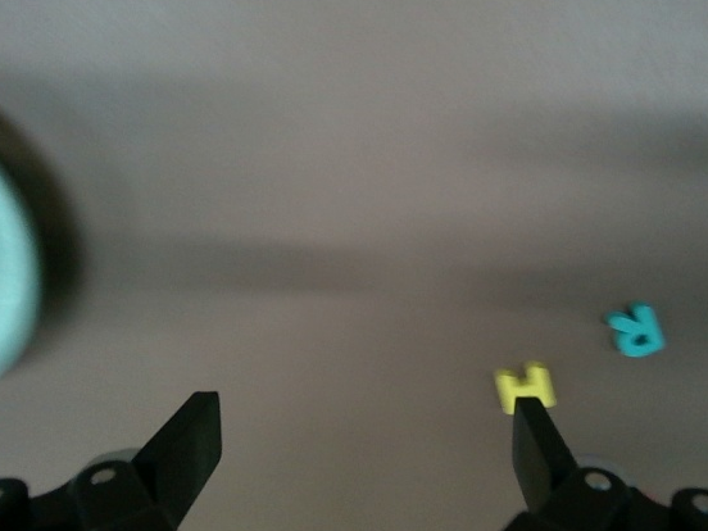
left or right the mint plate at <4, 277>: Left.
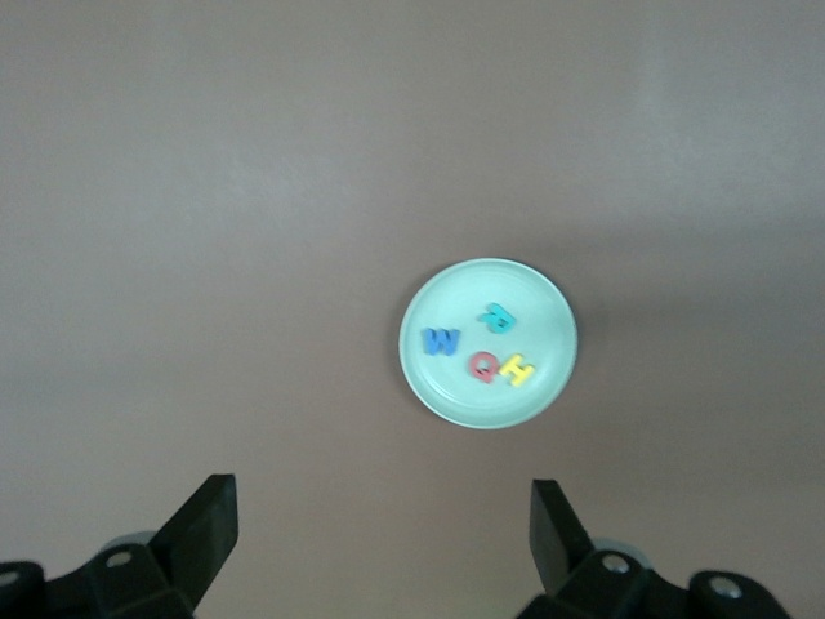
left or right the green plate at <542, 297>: Right.
